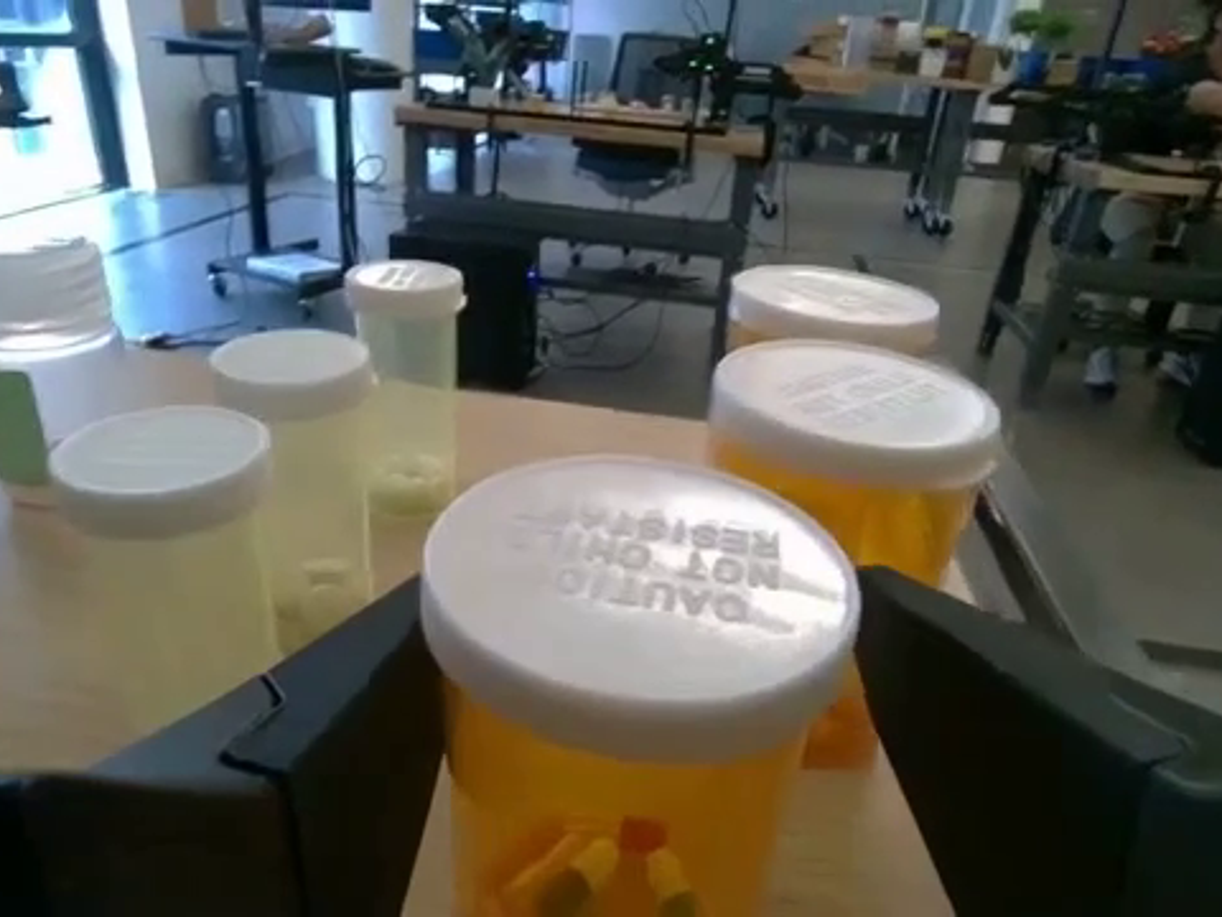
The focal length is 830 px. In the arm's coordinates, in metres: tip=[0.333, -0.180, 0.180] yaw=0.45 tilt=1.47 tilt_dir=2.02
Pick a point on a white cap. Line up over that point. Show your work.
White cap: at (637, 612)
Spot straight below the gripper: (669, 601)
Gap right in the image ≈ -0.005 m
Gap up in the image ≈ -0.025 m
Image right, in the arm's axes = (cos(yaw), sin(yaw)) = (cos(0.45), sin(0.45)) = (0.900, 0.435)
Image up, in the arm's axes = (-sin(yaw), cos(yaw)) = (-0.435, 0.900)
Move = gap right × image right + gap up × image up = -0.005 × (0.900, 0.435) + (-0.025) × (-0.435, 0.900) = (0.006, -0.025) m
Goal = tip + move = (0.333, -0.180) + (0.006, -0.025) = (0.339, -0.205) m
Length of the move = √(0.006² + (-0.025)²) = 0.026 m
Lined up before the move (within 0.02 m)? 0.026 ≥ 0.02, so no
